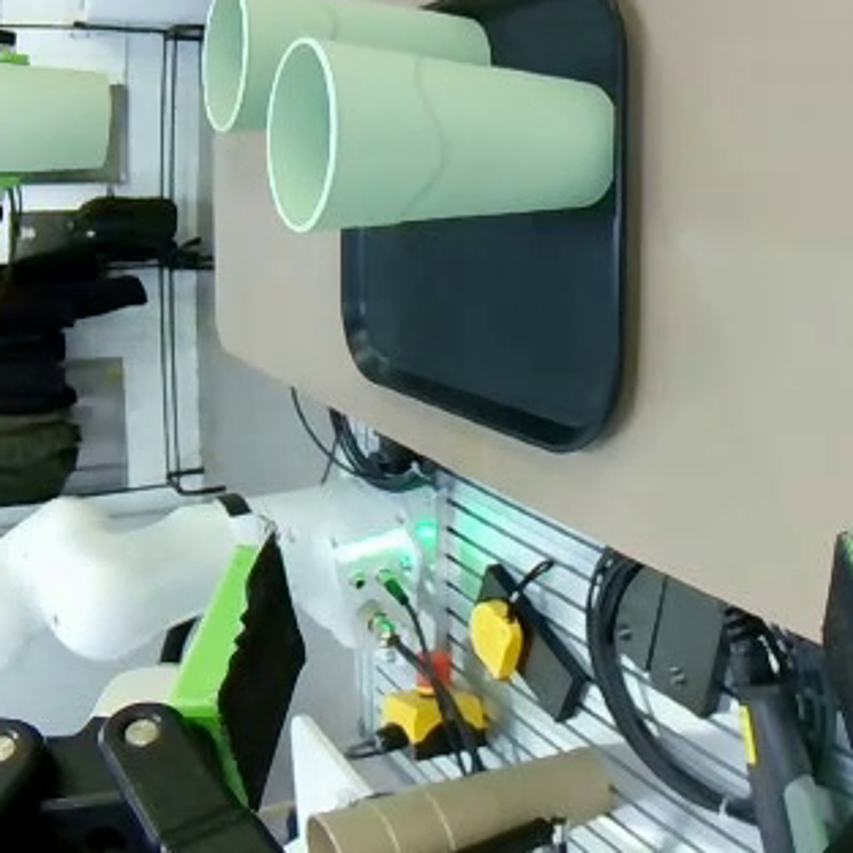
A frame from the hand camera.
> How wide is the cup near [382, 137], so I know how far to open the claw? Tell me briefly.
My estimate is 2.8 in.
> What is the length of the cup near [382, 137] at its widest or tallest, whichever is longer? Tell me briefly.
6.7 in end to end.
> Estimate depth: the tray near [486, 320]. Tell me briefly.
24.1 in or so.
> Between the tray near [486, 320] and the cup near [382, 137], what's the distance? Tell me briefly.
Close to 8.8 in.
